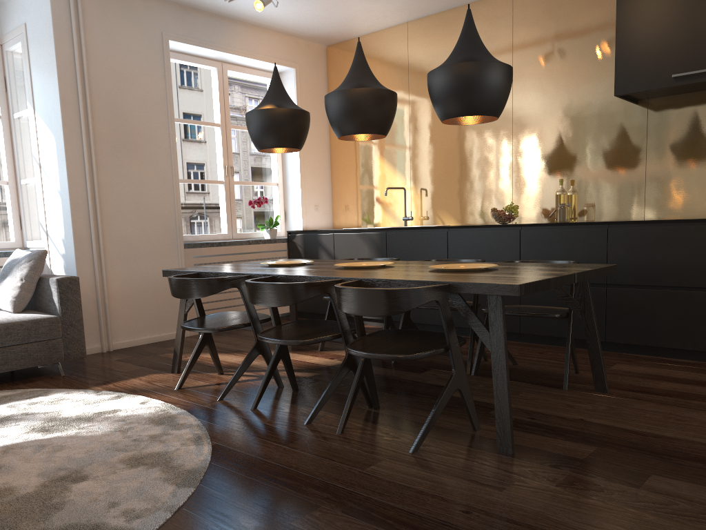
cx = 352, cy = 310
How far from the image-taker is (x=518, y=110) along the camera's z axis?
201 inches

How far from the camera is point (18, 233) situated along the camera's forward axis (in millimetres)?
5166

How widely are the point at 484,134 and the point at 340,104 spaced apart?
2.44 meters

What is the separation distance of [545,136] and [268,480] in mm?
3904

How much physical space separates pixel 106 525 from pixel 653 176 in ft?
14.0

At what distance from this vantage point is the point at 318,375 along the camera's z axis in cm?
382

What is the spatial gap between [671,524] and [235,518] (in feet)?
4.41

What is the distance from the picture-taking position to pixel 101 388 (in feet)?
12.1

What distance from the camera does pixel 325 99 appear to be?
337cm

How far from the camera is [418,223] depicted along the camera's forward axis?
592 cm

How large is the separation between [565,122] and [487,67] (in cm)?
239

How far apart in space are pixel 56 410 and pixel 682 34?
4327 mm

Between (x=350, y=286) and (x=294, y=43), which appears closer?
(x=350, y=286)

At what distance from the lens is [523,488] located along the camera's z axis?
211cm

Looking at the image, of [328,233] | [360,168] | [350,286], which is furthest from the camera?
[360,168]

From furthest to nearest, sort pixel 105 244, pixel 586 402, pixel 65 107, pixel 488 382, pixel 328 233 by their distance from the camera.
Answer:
1. pixel 328 233
2. pixel 105 244
3. pixel 65 107
4. pixel 488 382
5. pixel 586 402

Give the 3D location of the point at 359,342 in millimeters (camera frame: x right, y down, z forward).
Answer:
(30, 144, 2767)

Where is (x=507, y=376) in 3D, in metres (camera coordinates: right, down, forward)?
(0.62, 0.26, 2.44)

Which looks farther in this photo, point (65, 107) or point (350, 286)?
point (65, 107)

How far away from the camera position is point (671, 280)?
385 centimetres

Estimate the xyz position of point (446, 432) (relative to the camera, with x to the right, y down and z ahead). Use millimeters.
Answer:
(414, 538, 2703)

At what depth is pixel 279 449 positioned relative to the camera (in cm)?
256

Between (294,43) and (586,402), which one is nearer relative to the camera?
(586,402)
